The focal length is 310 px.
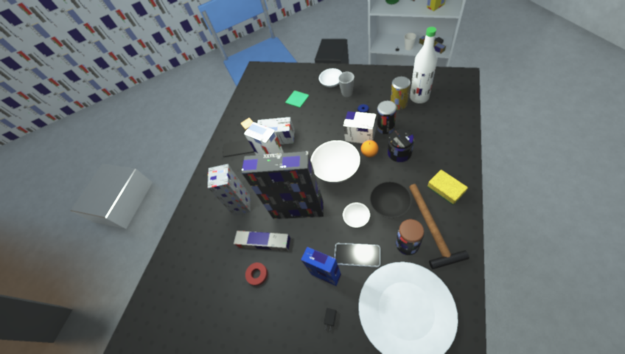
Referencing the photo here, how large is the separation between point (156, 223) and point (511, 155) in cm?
241.0

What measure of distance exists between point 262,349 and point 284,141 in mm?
733

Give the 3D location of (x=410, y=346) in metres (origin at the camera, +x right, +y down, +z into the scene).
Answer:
(0.260, 0.452, 0.816)

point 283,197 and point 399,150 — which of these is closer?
point 283,197

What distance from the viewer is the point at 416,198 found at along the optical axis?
101.8cm

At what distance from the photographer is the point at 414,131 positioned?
1182 mm

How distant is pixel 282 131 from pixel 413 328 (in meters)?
0.790

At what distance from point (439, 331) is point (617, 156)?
188.5 cm

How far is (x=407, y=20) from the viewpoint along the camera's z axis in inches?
85.71

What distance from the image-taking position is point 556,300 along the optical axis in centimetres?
151.7

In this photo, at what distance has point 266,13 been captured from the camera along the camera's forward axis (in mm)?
2088

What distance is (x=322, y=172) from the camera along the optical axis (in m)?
1.142

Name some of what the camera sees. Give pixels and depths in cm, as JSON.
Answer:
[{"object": "bowl", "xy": [335, 161], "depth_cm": 116.5}, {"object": "jar", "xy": [409, 237], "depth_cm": 84.9}, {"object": "phone", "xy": [357, 254], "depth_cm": 96.6}, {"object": "can", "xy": [400, 92], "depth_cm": 116.4}]

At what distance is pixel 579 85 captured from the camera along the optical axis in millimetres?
2150

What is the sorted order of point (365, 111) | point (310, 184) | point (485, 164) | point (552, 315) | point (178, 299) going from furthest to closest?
point (485, 164) > point (552, 315) > point (365, 111) > point (178, 299) > point (310, 184)

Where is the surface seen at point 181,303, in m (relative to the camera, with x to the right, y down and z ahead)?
(-0.421, 0.407, 0.986)

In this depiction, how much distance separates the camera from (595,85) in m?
2.126

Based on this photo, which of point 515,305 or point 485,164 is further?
point 485,164
